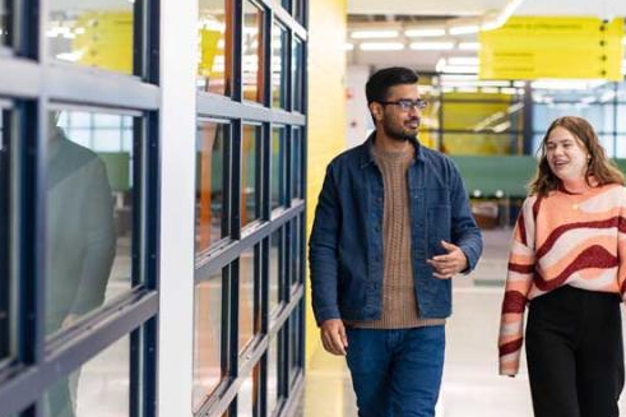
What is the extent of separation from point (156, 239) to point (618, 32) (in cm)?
1130

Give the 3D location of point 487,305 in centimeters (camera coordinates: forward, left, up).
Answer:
(1102, -184, -102)

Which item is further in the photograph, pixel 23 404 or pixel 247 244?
pixel 247 244

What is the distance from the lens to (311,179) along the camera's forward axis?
25.3ft

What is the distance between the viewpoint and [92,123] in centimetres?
1575

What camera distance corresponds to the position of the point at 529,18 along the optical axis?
13.3 metres

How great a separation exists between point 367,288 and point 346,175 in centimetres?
42

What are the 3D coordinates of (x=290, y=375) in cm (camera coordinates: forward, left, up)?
(670, 14, -106)

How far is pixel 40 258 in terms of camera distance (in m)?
1.89

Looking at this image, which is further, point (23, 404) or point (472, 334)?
point (472, 334)

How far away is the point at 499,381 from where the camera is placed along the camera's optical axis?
23.4 feet

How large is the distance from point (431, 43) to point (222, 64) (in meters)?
10.7

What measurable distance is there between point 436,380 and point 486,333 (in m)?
5.65

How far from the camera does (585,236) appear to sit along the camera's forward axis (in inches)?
145

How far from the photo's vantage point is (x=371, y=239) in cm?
364

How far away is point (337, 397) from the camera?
677 cm

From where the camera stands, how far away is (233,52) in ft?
13.9

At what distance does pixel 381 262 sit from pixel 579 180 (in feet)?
2.63

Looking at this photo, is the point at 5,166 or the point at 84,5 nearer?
the point at 5,166

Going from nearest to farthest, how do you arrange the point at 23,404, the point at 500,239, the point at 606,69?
1. the point at 23,404
2. the point at 606,69
3. the point at 500,239

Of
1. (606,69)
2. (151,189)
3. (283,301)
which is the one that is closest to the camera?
(151,189)

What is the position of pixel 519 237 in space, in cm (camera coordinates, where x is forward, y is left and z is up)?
(382, -76, -11)

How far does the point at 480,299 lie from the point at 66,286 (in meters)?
8.53
